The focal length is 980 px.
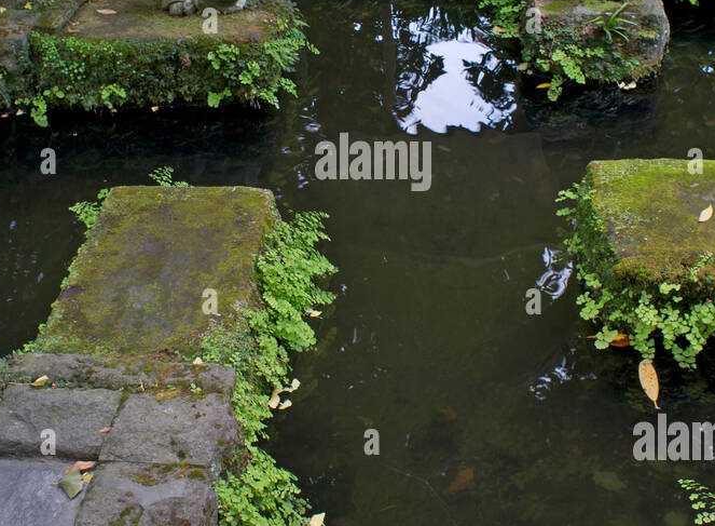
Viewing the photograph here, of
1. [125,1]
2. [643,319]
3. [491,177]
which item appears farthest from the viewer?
[125,1]

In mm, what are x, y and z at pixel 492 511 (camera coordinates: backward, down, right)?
(-4823, 1201, 656)

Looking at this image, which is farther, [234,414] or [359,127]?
[359,127]

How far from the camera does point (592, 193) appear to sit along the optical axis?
20.2 ft

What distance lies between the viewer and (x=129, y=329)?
5.30m

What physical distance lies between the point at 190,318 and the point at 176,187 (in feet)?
4.39

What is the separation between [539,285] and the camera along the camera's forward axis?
6134 millimetres

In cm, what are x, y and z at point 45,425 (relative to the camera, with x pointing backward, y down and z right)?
(-467, 75, -146)

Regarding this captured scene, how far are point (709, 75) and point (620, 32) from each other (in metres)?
1.02

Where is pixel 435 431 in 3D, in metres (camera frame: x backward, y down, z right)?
(-5.24, 0.89, 0.41)

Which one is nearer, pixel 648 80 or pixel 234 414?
pixel 234 414

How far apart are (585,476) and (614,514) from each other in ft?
0.83

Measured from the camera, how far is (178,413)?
472cm

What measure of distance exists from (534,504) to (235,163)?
367 centimetres

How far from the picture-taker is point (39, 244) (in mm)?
6611

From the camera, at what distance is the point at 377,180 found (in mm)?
7091

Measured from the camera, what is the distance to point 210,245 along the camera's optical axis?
231 inches

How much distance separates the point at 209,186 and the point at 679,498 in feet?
12.3

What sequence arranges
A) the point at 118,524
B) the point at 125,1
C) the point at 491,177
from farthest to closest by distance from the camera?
the point at 125,1 > the point at 491,177 > the point at 118,524

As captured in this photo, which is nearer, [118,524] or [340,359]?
[118,524]

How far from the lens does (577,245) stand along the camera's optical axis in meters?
6.27

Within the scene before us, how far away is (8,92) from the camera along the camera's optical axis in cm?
790

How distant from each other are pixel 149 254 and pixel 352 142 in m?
2.28
